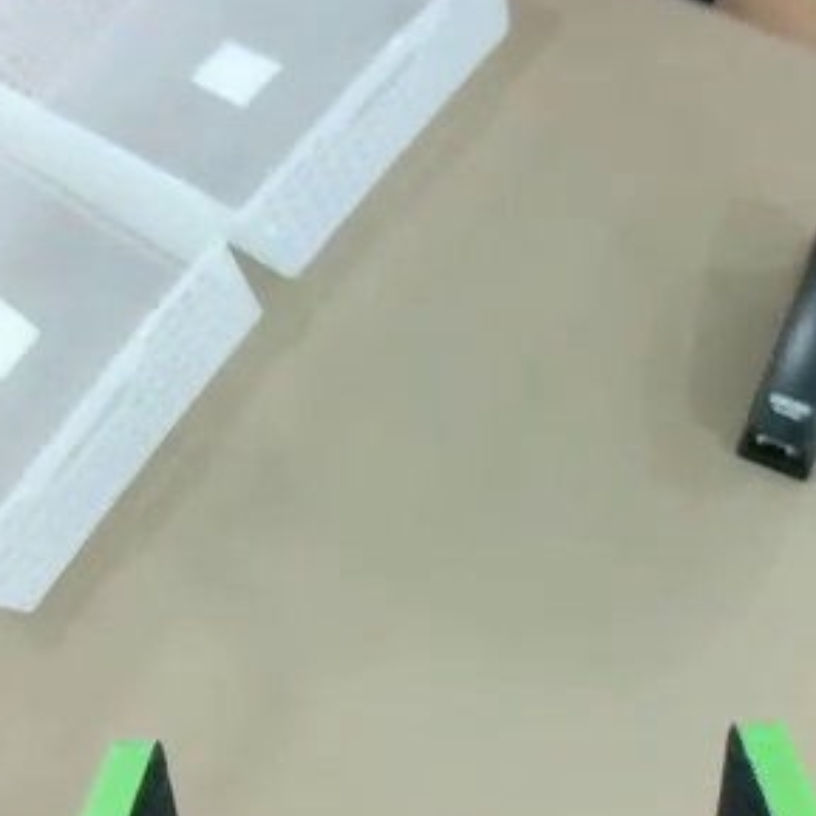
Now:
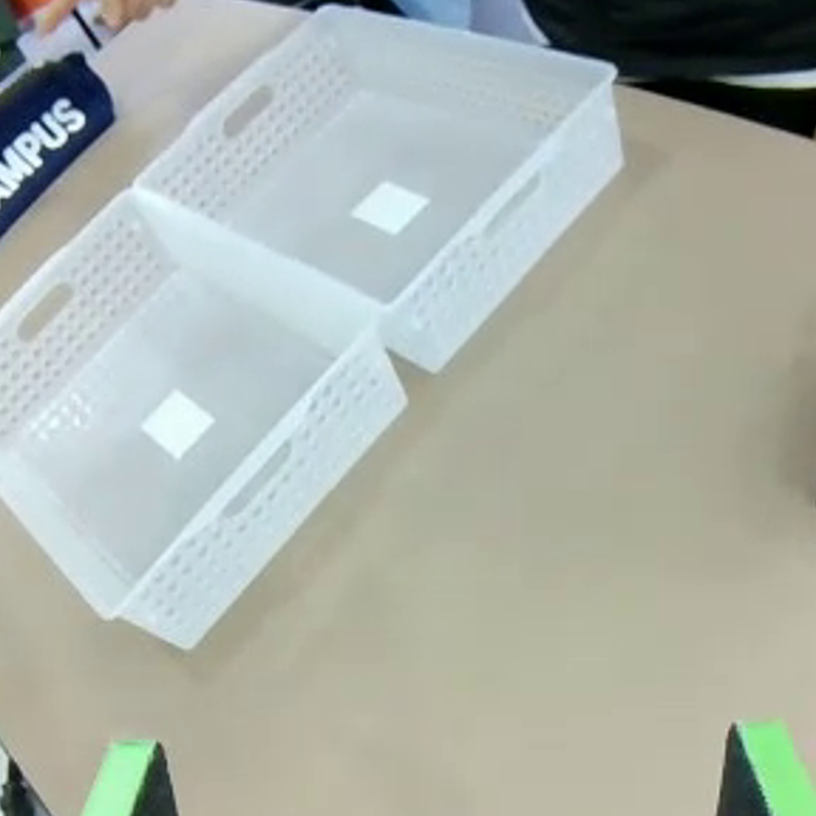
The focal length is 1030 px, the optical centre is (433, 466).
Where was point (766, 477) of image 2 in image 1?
[678, 415]
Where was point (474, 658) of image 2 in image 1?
[353, 624]
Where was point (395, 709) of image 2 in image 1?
[267, 682]
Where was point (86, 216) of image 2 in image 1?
out of view
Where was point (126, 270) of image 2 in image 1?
out of view
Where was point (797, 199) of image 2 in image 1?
[710, 82]
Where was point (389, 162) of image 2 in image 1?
[236, 22]
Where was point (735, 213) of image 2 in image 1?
[638, 96]
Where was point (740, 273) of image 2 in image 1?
[646, 168]
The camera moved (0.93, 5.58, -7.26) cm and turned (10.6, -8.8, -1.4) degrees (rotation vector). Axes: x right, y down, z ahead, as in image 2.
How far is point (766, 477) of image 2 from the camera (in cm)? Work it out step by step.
In image 1: (678, 415)
Lens distortion: too large to triangulate
Depth by eye ~ 48.9 cm
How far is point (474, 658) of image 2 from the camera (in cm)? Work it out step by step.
In image 1: (353, 624)
Lens distortion: small
With the camera's turn undone = (353, 624) rotated by (-10.6, 8.8, 1.4) degrees = (505, 827)
Disparity in y = 827 - 658 = 169 px
Pixels from centre = 827 - 466 = 361 px
Depth = (focal length * move down - pixels from centre * move ahead) / disparity = (1030 * 5.58 - 361 * (-7.26)) / 169 = (5747.4 - (-2620.86)) / 169 = 8368.26 / 169 = 49.5 cm
